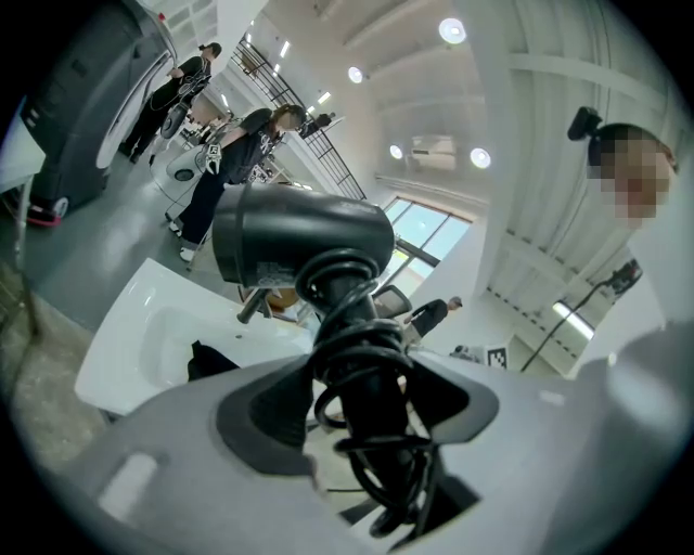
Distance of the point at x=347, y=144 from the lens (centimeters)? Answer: The camera is 523.7 cm from the point at x=347, y=144.
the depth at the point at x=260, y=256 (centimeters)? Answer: Depth: 10.9 cm.
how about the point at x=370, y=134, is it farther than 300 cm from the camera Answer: Yes
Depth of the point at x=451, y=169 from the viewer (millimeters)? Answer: 4313 mm, roughly.
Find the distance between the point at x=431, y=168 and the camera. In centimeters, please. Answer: About 491.6 cm.
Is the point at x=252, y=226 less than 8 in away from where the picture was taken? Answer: Yes
